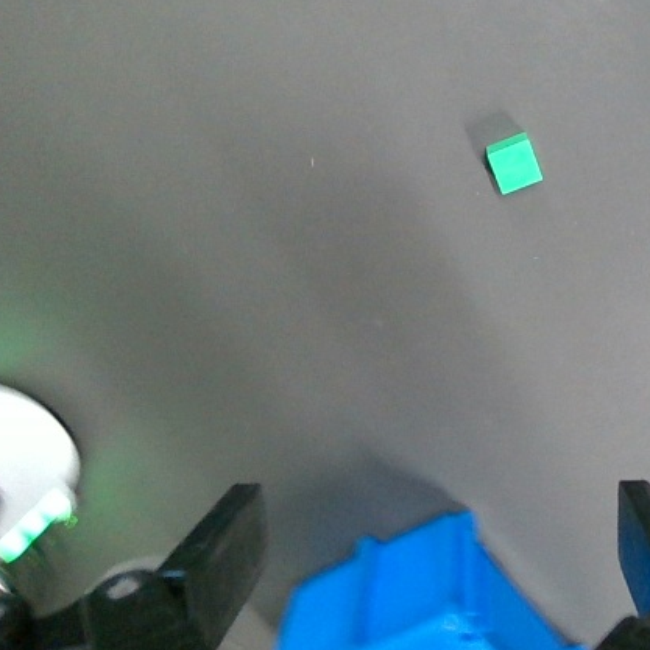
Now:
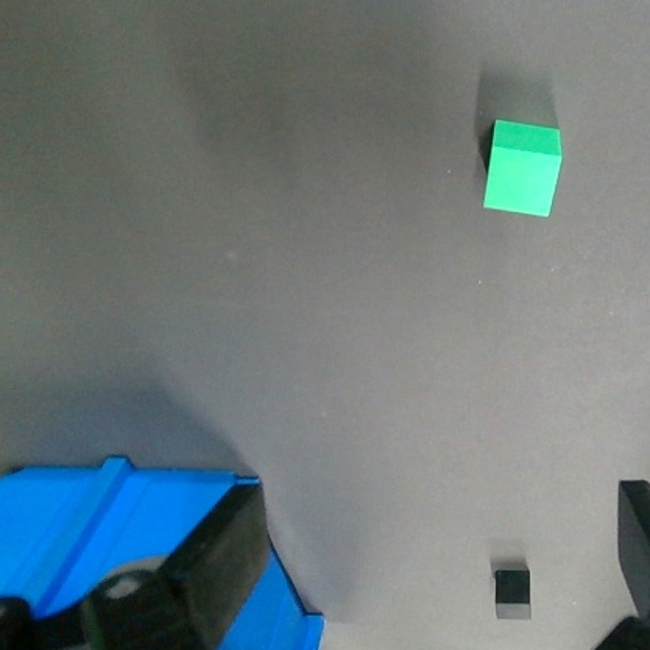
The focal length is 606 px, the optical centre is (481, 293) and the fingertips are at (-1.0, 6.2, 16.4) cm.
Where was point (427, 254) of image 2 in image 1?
[490, 253]
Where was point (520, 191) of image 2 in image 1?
[518, 174]
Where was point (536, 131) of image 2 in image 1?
[512, 138]
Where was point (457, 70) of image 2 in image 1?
[451, 133]
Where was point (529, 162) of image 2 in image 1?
[513, 153]
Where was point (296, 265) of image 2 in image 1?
[419, 308]
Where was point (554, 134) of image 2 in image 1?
[522, 134]
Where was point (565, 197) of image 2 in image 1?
[550, 168]
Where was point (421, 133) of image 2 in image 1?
[449, 177]
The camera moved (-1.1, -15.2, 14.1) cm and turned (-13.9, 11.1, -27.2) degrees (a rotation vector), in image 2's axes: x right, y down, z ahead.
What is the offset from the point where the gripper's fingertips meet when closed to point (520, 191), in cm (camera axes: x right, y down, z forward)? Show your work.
Match in image 1: (518, 174)
Lens distortion: small
Corrected for the turn = (518, 174) rotated by (13.9, -11.1, 27.2) degrees = (493, 21)
Parallax in y = 21 - 191 = -170 px
Pixels from centre = 21 - 293 = -272 px
Depth = (focal length * move down - pixels from centre * move ahead) / parallax = (606 * (-15.2) - (-272) * 14.1) / (-170) = (-9211.2 - (-3835.2)) / (-170) = -5376 / (-170) = 31.6 cm
Right of the camera = (x - centre x) * depth / focal length = (520 - 481) * 31.6 / 606 = 2.0 cm
Down from the camera = (y - centre y) * depth / focal length = (191 - 293) * 31.6 / 606 = -5.3 cm
Offset = (right, down, depth) - fingertips = (2.0, -5.3, 31.6) - (-1.0, 6.2, 16.4) = (3.0, -11.5, 15.2) cm
Between the fingers? no
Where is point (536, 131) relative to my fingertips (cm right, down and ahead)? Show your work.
Match in image 1: (512, 138)
Lens distortion: small
Corrected for the turn = (512, 138) rotated by (13.9, -11.1, 27.2) degrees = (506, -19)
Parallax in y = -19 - 131 = -150 px
Pixels from centre = -19 - 293 = -312 px
Depth = (focal length * move down - pixels from centre * move ahead) / parallax = (606 * (-15.2) - (-312) * 14.1) / (-150) = (-9211.2 - (-4399.2)) / (-150) = -4812 / (-150) = 32.1 cm
Right of the camera = (x - centre x) * depth / focal length = (536 - 481) * 32.1 / 606 = 2.9 cm
Down from the camera = (y - centre y) * depth / focal length = (131 - 293) * 32.1 / 606 = -8.6 cm
Offset = (right, down, depth) - fingertips = (2.9, -8.6, 32.1) - (-1.0, 6.2, 16.4) = (3.9, -14.8, 15.7) cm
Between the fingers? no
